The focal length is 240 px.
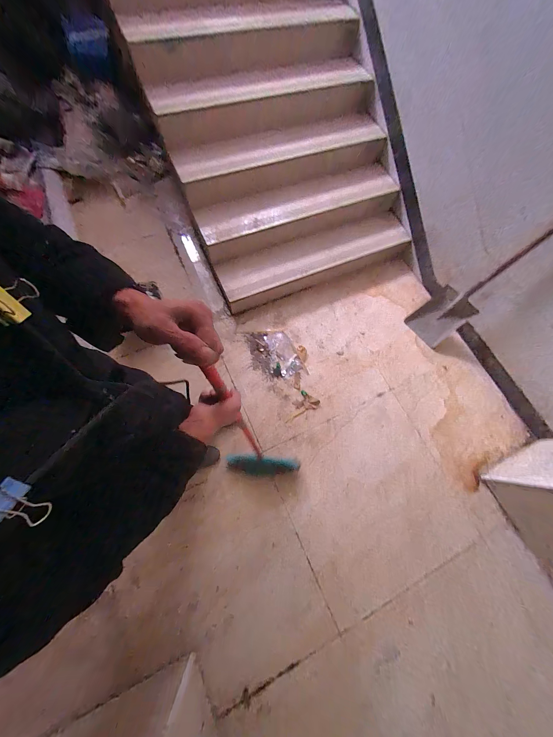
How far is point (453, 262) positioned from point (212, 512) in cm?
175.0

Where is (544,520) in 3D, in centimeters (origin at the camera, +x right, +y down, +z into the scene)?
(110.4, 62.7, 98.8)

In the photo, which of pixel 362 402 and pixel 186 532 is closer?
pixel 186 532

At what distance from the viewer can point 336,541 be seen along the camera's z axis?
1.091m

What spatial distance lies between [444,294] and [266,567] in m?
1.599

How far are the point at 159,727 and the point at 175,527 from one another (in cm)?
60.9

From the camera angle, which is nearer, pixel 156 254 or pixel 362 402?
pixel 362 402

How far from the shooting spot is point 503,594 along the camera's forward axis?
1021 mm

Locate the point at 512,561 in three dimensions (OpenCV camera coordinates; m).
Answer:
(1.021, 0.834, 1.038)

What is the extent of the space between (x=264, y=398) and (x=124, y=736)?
130.9 cm

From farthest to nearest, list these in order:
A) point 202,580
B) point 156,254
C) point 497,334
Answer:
point 156,254
point 497,334
point 202,580

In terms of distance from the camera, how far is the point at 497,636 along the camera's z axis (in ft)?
3.179

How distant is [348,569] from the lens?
1061 mm

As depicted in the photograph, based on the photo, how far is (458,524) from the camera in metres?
1.083

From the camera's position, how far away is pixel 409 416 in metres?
1.257

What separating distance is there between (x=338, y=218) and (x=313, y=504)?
62.83 inches

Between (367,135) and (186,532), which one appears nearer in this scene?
(186,532)

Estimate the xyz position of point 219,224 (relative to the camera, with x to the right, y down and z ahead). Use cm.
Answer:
(-29.8, -75.5, 125.9)

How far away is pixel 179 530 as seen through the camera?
1.091 meters

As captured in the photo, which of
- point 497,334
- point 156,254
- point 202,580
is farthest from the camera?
point 156,254

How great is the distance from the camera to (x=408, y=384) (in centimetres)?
131.8

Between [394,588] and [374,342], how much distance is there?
1.158 meters

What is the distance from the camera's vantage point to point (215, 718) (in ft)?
3.013
